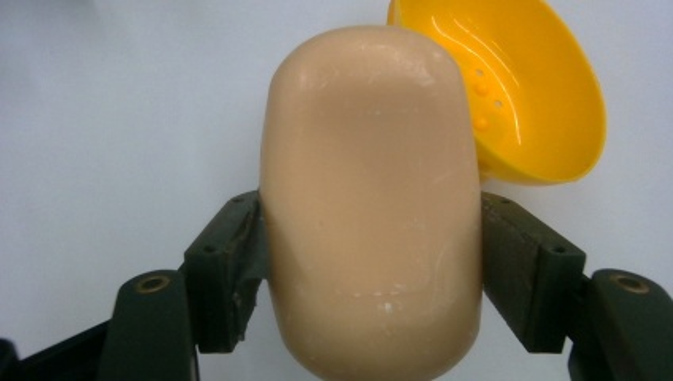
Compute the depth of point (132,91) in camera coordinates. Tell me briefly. Roughly 19.3cm from the viewpoint.
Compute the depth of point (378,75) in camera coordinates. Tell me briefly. Roughly 8.0cm from the viewpoint.
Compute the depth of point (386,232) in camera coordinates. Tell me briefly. Roughly 7.8cm from the viewpoint.
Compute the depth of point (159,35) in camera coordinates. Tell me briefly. Roughly 20.7cm from the viewpoint.
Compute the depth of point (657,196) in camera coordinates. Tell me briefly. Roughly 19.4cm from the viewpoint.
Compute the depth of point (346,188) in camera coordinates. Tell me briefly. Roughly 7.9cm from the viewpoint.
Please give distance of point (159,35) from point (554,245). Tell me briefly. Just about 22.9cm.
